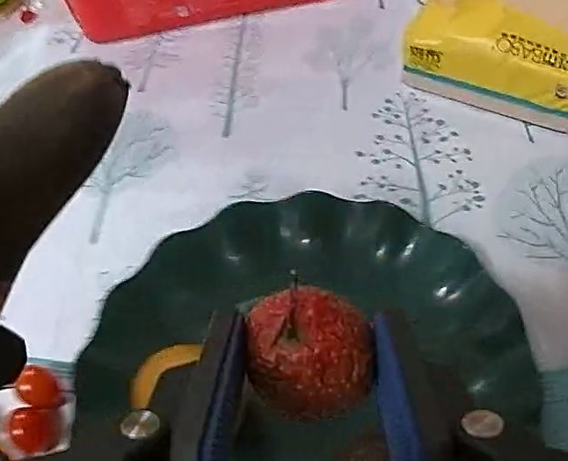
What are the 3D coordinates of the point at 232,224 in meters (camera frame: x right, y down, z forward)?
(-0.031, -0.003, 0.319)

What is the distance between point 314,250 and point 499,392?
0.132 m

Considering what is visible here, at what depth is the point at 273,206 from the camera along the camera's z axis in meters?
0.319

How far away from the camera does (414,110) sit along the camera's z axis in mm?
379

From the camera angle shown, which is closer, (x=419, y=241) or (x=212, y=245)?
(x=419, y=241)

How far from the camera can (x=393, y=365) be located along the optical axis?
0.327 ft

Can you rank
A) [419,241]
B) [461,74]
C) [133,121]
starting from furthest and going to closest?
[133,121] > [461,74] > [419,241]

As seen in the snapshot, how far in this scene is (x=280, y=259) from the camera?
315 millimetres

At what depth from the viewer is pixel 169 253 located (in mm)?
313

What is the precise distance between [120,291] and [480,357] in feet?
0.660

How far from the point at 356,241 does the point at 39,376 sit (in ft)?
0.662

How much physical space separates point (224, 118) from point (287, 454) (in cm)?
25.4

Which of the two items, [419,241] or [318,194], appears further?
[318,194]

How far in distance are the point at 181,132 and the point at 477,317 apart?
259 mm

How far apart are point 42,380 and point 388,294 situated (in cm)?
20.5

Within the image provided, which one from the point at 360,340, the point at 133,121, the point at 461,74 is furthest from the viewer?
the point at 133,121

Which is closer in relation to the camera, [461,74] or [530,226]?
[530,226]

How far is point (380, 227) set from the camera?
302mm

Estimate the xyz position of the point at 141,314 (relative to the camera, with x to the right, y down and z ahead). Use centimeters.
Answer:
(-8.3, 5.0, 30.1)

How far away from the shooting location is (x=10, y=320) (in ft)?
1.088

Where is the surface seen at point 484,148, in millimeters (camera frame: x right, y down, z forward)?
(138, -55, 349)

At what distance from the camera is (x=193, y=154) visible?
0.390 metres

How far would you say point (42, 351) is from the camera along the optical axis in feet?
1.036
